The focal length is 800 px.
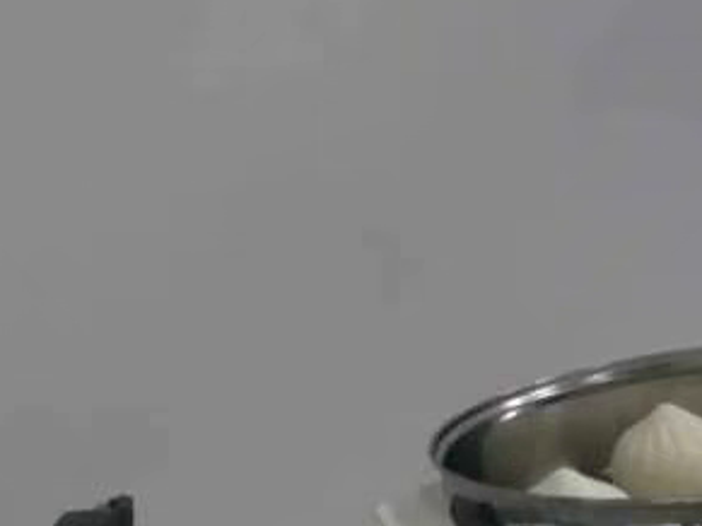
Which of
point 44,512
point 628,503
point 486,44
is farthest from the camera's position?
point 486,44

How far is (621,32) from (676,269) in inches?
8.37

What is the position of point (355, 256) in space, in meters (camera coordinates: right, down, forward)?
(0.002, -0.004, 0.705)

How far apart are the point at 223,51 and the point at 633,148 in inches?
14.52

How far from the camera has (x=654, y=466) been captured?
50.2 centimetres

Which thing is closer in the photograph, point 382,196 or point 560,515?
point 560,515

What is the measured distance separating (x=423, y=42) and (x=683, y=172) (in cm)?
25.8

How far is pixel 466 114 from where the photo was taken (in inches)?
28.31

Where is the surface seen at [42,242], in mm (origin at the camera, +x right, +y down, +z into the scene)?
(-270, -18, 668)

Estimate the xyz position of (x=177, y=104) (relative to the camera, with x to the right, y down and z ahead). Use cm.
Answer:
(-15.2, -13.6, 68.5)

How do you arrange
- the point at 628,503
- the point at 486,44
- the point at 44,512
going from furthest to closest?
the point at 486,44, the point at 44,512, the point at 628,503

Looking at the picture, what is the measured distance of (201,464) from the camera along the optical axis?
27.01 inches

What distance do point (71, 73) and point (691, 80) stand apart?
541 millimetres

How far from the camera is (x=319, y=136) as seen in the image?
27.63 inches

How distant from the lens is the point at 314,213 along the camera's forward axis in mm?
701

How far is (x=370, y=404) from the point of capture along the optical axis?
27.85 inches

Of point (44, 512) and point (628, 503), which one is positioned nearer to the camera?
point (628, 503)

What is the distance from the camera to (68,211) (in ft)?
2.20

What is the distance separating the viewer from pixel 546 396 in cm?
55.4

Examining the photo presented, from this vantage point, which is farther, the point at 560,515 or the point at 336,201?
the point at 336,201

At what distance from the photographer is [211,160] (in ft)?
2.26

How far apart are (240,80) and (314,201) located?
122 millimetres

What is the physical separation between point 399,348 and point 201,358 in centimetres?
17.5
